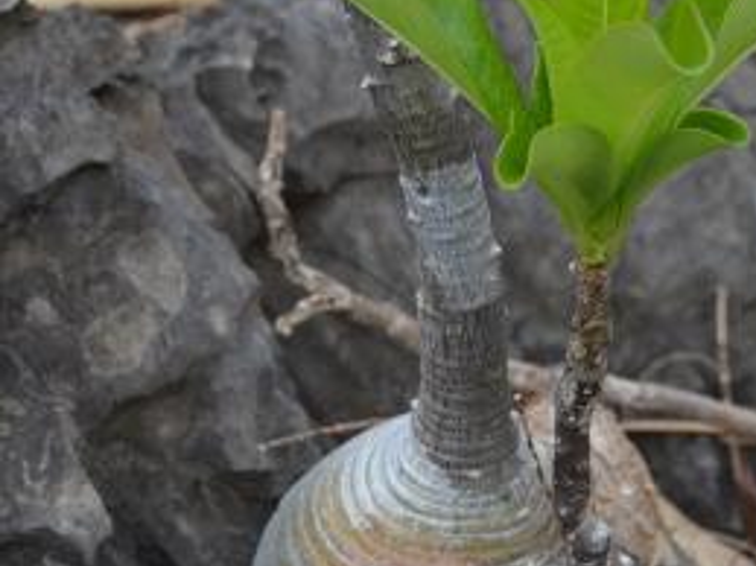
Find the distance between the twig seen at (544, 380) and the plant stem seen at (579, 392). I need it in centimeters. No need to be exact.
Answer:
27 cm.
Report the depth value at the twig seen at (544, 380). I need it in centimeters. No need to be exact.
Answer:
124 cm.
